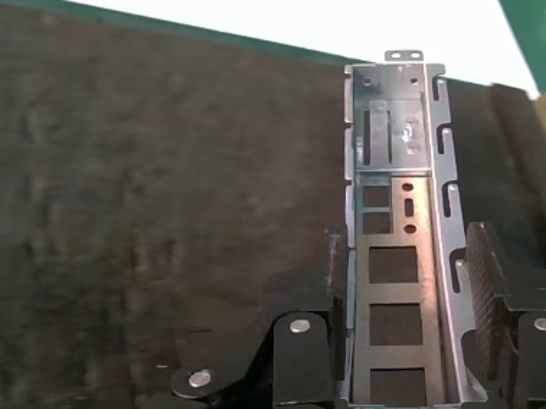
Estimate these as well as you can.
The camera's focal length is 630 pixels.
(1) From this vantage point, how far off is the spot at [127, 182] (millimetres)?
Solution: That's 213 mm.
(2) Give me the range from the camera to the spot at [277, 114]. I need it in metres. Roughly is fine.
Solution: Looks like 0.25 m.
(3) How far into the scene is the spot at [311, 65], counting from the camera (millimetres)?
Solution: 274 mm.
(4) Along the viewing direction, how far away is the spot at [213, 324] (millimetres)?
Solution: Close to 193 mm.
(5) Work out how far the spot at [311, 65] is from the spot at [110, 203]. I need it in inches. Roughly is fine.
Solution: The distance is about 4 in.
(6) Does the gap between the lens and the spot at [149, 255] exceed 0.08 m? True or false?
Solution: True
